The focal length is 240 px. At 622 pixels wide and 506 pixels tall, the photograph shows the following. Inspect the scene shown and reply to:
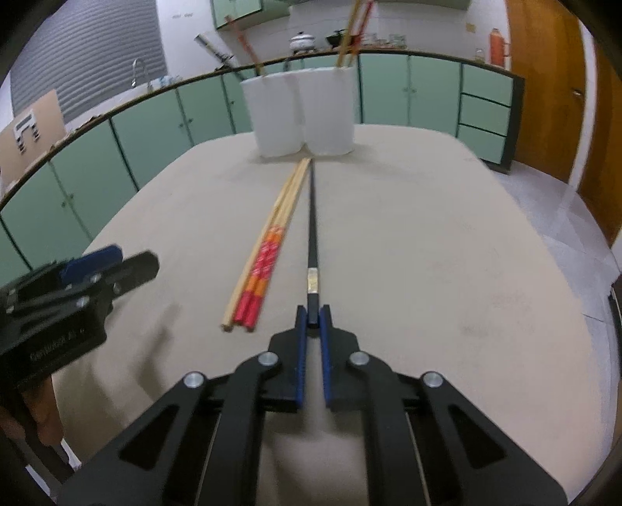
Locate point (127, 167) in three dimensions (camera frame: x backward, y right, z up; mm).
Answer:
(-1023, -1104, 516)

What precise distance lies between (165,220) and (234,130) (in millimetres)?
1793

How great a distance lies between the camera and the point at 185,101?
3.820 ft

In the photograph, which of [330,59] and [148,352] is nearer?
[148,352]

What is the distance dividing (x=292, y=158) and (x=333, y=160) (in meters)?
0.059

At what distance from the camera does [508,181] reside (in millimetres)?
1182

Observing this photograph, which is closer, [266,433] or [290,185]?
[266,433]

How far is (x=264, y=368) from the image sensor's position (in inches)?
2.86

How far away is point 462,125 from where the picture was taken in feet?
4.022

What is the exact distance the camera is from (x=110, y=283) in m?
0.092

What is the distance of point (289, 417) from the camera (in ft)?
0.307

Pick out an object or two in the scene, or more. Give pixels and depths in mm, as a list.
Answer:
- black chopstick [311, 226]: 187 mm

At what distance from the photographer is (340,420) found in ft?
0.298

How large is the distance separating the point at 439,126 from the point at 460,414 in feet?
5.907

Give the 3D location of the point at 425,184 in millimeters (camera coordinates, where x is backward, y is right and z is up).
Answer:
(-227, 120, 75)

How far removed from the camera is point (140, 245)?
0.209 meters

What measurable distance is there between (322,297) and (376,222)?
0.084 metres
